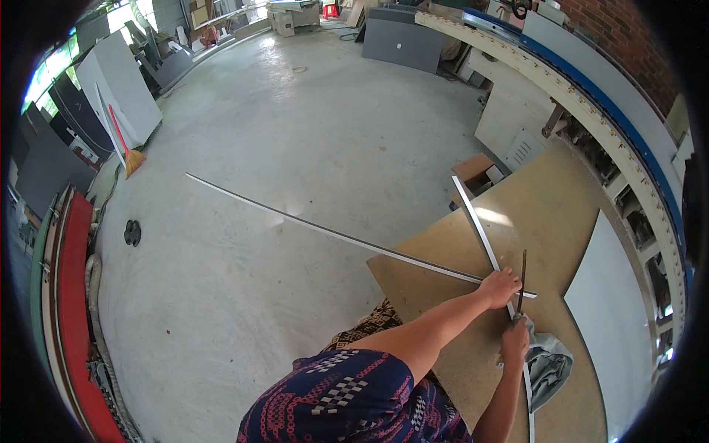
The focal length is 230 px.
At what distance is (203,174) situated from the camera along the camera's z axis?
150.0 centimetres

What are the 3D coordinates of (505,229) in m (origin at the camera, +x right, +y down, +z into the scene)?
(0.439, 0.056, 0.562)

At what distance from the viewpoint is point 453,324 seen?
0.966 feet

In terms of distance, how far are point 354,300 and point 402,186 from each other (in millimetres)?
749

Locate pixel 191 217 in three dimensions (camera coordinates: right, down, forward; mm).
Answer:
(-1180, 47, 1322)

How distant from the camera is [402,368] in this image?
174mm

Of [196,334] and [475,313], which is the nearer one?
[475,313]

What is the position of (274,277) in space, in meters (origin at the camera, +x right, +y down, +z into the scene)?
(-0.424, 0.344, 1.087)

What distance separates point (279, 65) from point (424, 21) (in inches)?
99.80

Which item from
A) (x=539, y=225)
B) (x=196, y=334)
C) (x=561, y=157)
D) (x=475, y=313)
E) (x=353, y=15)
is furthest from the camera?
(x=353, y=15)

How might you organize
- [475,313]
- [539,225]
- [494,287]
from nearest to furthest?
[475,313] < [494,287] < [539,225]

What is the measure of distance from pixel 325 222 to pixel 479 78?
8.606ft

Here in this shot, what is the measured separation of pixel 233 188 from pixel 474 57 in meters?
1.87

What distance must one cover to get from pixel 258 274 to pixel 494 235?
3.592 feet

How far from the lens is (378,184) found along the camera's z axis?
4.650 feet

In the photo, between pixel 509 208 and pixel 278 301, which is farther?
pixel 278 301

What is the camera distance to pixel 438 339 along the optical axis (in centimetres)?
25.4

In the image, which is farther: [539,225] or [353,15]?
[353,15]

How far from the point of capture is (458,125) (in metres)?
1.80

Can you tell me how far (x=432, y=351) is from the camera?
0.766 ft

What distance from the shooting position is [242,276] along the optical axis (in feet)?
3.61

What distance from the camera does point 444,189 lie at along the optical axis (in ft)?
4.55

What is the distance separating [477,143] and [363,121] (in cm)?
100.2
